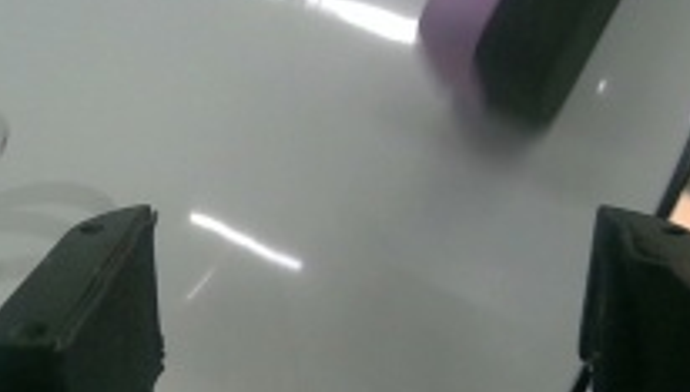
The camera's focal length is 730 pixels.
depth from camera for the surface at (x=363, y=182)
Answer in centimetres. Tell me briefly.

Looking through the camera, the surface at (x=363, y=182) is about 19.2 centimetres away.

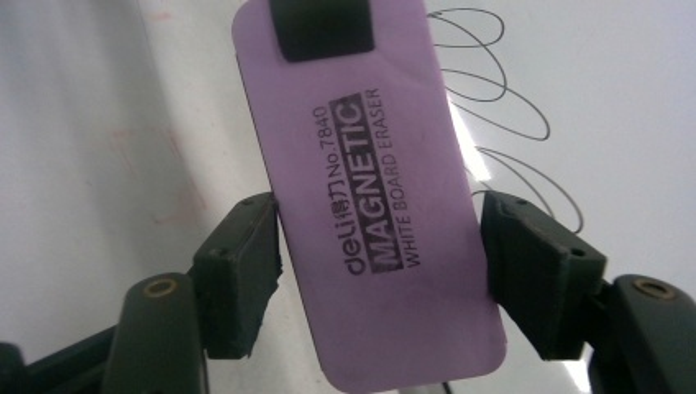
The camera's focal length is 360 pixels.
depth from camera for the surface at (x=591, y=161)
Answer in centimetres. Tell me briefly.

Looking through the camera, the surface at (x=591, y=161) is about 18.9 centimetres away.

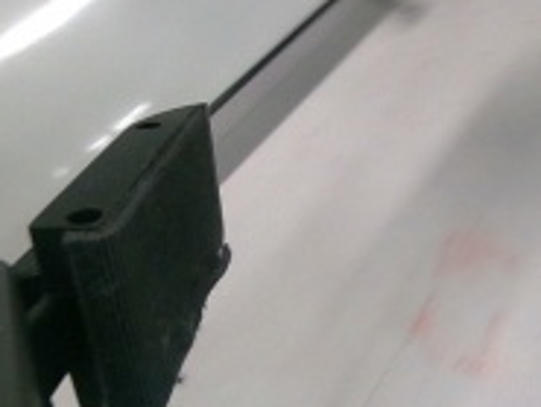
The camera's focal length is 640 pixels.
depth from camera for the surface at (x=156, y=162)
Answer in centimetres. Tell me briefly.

Looking through the camera, the surface at (x=156, y=162) is about 9.1 centimetres away.

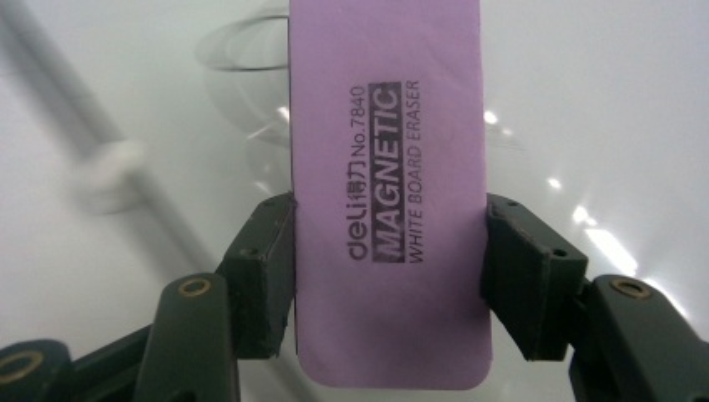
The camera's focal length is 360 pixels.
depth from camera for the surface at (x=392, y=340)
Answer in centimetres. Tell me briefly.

Looking through the camera, the surface at (x=392, y=340) is about 9.4 centimetres away.

